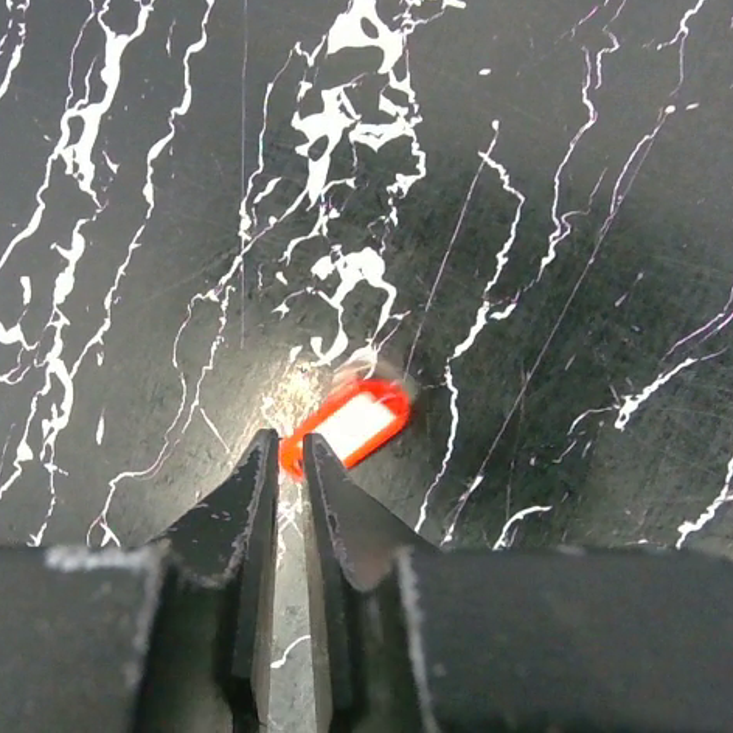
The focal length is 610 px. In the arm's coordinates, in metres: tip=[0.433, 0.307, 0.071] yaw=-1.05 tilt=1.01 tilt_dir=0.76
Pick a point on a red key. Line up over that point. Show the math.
Red key: at (348, 427)
Spot straight below the gripper: (289, 446)
Gap right in the image ≈ 0.001 m
Gap up in the image ≈ 0.004 m
Image right, in the arm's axes = (cos(yaw), sin(yaw)) = (cos(-1.05), sin(-1.05)) = (0.498, -0.867)
Image up, in the arm's axes = (-sin(yaw), cos(yaw)) = (0.867, 0.498)
Move = gap right × image right + gap up × image up = 0.001 × (0.498, -0.867) + 0.004 × (0.867, 0.498) = (0.004, 0.001) m
Target = tip + move = (0.433, 0.307) + (0.004, 0.001) = (0.437, 0.308) m
Distance to move = √(0.004² + 0.001²) = 0.004 m
Lined up before moving (within 0.02 m)? 0.004 < 0.02, so yes
